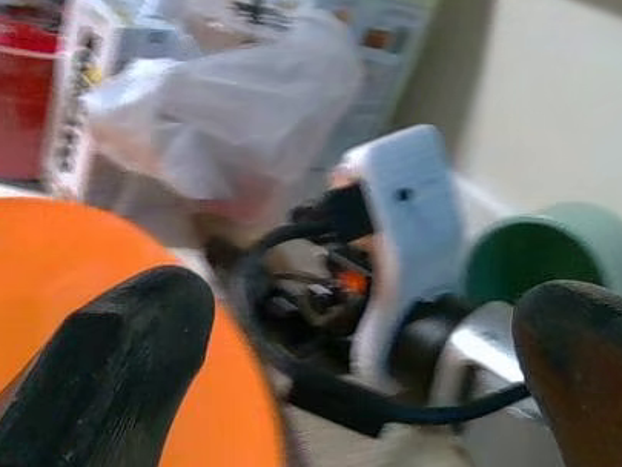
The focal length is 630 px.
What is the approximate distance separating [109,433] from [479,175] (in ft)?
1.400

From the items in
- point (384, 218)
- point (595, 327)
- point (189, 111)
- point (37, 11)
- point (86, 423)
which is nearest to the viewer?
point (86, 423)

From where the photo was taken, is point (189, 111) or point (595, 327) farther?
point (189, 111)

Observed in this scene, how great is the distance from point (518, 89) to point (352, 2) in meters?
0.132

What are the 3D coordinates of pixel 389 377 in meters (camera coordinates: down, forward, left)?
(0.062, 0.262, -0.034)

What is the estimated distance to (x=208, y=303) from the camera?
0.101 meters

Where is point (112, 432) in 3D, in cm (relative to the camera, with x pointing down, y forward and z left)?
(2.1, 6.5, 2.1)

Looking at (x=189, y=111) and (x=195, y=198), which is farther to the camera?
(x=195, y=198)

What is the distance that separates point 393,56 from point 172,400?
392 millimetres

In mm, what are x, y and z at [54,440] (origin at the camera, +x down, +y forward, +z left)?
(20, 58, 25)

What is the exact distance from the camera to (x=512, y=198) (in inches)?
17.23

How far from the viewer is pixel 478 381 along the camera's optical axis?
232 millimetres

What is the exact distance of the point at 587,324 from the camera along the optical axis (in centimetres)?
8.2

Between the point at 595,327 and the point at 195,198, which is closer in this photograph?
the point at 595,327

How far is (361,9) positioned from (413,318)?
23.8 centimetres

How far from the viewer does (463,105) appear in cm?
46.9

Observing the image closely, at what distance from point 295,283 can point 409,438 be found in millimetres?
86

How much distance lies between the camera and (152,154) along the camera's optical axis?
0.276m

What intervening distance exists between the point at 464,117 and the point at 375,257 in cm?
26.0

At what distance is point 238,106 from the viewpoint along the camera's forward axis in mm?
289

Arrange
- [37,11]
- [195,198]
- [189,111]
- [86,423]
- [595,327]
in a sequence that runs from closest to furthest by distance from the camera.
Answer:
[86,423]
[595,327]
[189,111]
[195,198]
[37,11]

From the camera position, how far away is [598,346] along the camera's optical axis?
0.258 feet

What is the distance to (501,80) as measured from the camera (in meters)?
0.441
